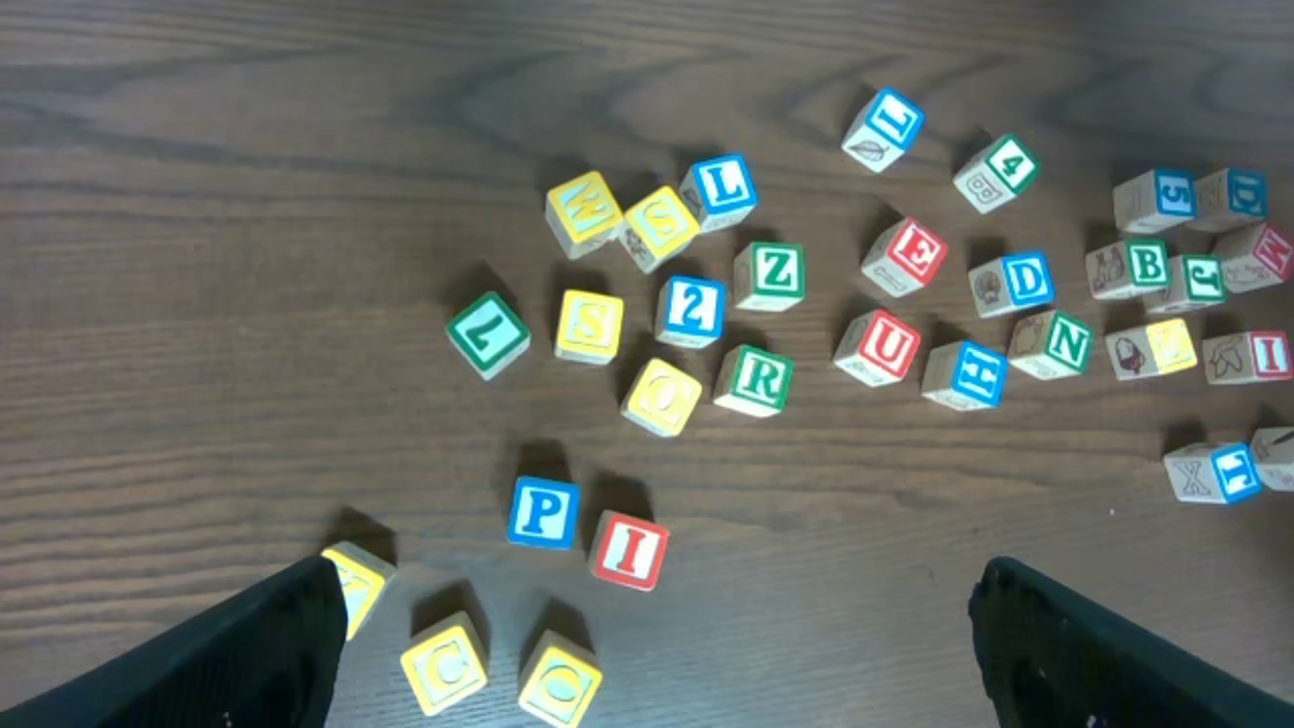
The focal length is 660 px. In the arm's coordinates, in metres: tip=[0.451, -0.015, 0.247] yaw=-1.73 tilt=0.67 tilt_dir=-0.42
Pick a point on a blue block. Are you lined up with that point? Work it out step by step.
Blue block: pixel (546, 498)
Spot straight below the gripper: (551, 523)
Gap right in the picture ~ -0.003 m
Gap up in the picture ~ 0.011 m
Picture right, in the arm's axes = (cos(yaw), sin(yaw)) = (cos(-1.73), sin(-1.73)) = (-0.159, -0.987)
Picture up, in the arm's axes = (-sin(yaw), cos(yaw)) = (0.987, -0.159)
Move = gap right * picture right + gap up * picture up = -0.003 * (-0.159, -0.987) + 0.011 * (0.987, -0.159) = (0.011, 0.001) m
New position = tip + move = (0.451, -0.015) + (0.011, 0.001) = (0.462, -0.014) m
Length of the move = sqrt(0.011**2 + 0.001**2) = 0.011 m
Lined up (within 0.02 m)? 0.011 < 0.02, so yes
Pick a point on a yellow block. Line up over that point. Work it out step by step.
Yellow block: pixel (1169, 336)
Spot straight below the gripper: (551, 523)
Gap right in the picture ~ 0.368 m
Gap up in the picture ~ 0.111 m
Picture right, in the arm's axes = (cos(yaw), sin(yaw)) = (cos(-1.73), sin(-1.73)) = (-0.159, -0.987)
Picture up, in the arm's axes = (-sin(yaw), cos(yaw)) = (0.987, -0.159)
Move = gap right * picture right + gap up * picture up = 0.368 * (-0.159, -0.987) + 0.111 * (0.987, -0.159) = (0.051, -0.381) m
New position = tip + move = (0.451, -0.015) + (0.051, -0.381) = (0.502, -0.396) m
Length of the move = sqrt(0.051**2 + (-0.381)**2) = 0.384 m
Already lined up (within 0.02 m)? 0.384 >= 0.02, so no
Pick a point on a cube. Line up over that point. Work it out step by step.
Cube: pixel (995, 178)
Spot straight below the gripper: (551, 523)
Gap right in the picture ~ 0.256 m
Gap up in the picture ~ 0.201 m
Picture right, in the arm's axes = (cos(yaw), sin(yaw)) = (cos(-1.73), sin(-1.73)) = (-0.159, -0.987)
Picture up, in the arm's axes = (-sin(yaw), cos(yaw)) = (0.987, -0.159)
Move = gap right * picture right + gap up * picture up = 0.256 * (-0.159, -0.987) + 0.201 * (0.987, -0.159) = (0.158, -0.285) m
New position = tip + move = (0.451, -0.015) + (0.158, -0.285) = (0.609, -0.300) m
Length of the move = sqrt(0.158**2 + (-0.285)**2) = 0.326 m
Already lined up (within 0.02 m)? 0.326 >= 0.02, so no
